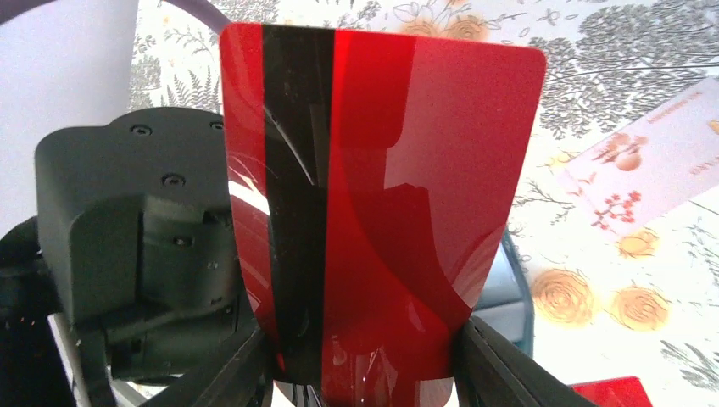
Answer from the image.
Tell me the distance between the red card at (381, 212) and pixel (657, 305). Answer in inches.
They're about 9.1 in apart.
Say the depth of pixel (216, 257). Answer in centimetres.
It's about 12.1 cm away.
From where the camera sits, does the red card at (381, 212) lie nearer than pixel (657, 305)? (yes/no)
yes
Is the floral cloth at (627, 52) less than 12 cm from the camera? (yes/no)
no
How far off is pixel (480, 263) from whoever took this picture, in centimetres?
Roughly 7.5 cm.
